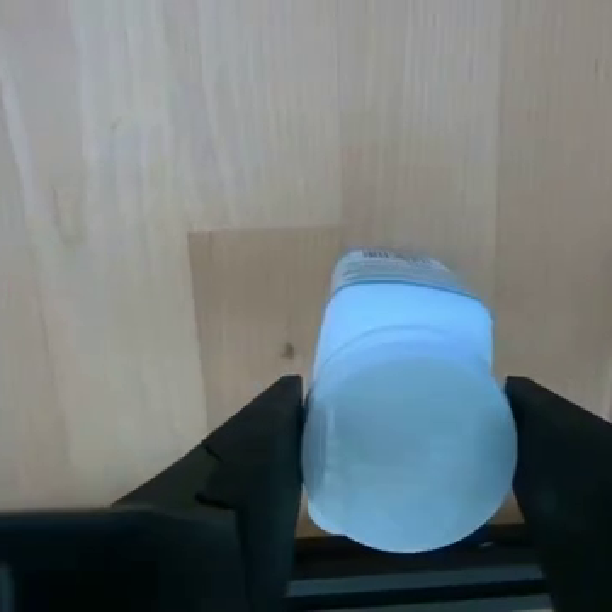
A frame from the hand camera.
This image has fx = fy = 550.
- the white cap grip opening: 36 mm
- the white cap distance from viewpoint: 92 mm
